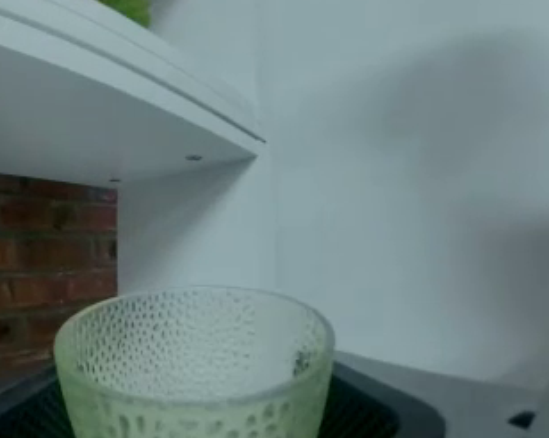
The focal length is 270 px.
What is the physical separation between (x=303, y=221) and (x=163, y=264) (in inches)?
9.22

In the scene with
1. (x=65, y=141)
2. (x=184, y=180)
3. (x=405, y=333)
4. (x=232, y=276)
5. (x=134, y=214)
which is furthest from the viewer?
(x=405, y=333)

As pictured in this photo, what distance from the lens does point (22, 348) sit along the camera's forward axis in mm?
240

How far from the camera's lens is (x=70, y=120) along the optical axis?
0.416 feet

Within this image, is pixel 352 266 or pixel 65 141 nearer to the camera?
pixel 65 141

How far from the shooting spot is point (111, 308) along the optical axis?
0.083 meters

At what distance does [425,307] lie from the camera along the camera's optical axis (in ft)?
1.176

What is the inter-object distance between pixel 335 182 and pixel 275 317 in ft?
1.135

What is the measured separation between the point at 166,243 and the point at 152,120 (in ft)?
0.554

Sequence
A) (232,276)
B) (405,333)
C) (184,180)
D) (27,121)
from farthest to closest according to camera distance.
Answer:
(405,333) > (184,180) > (232,276) > (27,121)

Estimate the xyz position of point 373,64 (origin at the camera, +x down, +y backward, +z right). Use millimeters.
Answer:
(-235, -402, 164)

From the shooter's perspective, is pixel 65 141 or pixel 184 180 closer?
pixel 65 141

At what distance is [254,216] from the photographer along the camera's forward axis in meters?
0.243

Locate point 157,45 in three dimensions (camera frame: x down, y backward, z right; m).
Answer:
(-0.104, -0.132, -0.062)

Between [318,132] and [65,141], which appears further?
[318,132]

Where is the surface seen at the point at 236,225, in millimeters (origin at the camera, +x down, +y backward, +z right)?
(6, -249, -35)

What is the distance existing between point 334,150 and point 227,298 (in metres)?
0.366

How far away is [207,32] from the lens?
28.1 cm

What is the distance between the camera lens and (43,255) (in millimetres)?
288

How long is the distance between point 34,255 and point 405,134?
55.7 centimetres

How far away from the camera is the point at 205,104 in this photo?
0.173 m

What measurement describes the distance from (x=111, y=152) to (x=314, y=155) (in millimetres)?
316

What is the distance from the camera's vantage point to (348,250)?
407 mm
